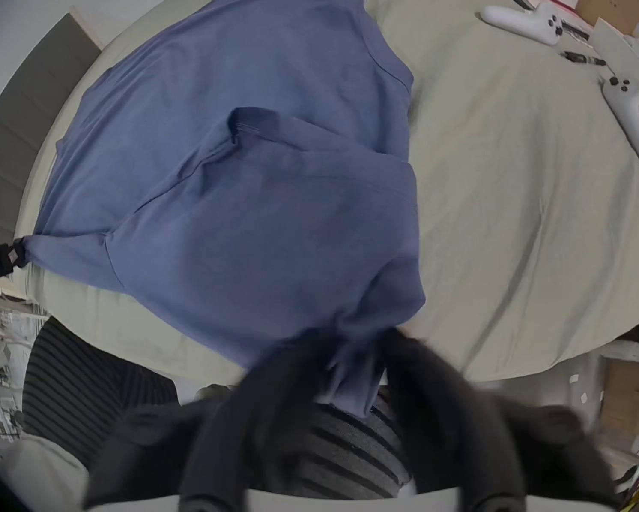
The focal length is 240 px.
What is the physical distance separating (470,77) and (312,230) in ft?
0.58

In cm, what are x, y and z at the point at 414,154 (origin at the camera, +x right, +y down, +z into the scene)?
(5.7, -6.1, 12.9)

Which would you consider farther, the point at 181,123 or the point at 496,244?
the point at 181,123

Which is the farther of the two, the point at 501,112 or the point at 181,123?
the point at 181,123

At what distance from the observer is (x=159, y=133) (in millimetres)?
154

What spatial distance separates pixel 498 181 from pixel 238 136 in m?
0.17

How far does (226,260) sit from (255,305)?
3.0cm

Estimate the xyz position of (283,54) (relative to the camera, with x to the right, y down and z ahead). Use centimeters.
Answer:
(-3.3, -15.1, 14.1)

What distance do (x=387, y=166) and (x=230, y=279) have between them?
110mm

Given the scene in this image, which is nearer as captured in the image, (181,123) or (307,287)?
(307,287)

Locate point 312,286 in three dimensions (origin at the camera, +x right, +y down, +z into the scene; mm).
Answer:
(-4, 16, 126)

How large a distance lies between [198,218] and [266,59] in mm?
129

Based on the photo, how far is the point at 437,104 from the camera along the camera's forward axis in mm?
133

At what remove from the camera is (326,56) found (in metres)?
0.14

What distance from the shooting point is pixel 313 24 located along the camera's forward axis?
0.458ft

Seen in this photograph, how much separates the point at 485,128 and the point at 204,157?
0.627ft

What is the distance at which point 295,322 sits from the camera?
0.417 feet

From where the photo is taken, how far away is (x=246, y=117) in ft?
0.44

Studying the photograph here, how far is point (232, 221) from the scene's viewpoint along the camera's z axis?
13.9 centimetres

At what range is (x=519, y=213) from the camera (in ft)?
0.37

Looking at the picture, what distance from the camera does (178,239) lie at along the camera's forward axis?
0.14m
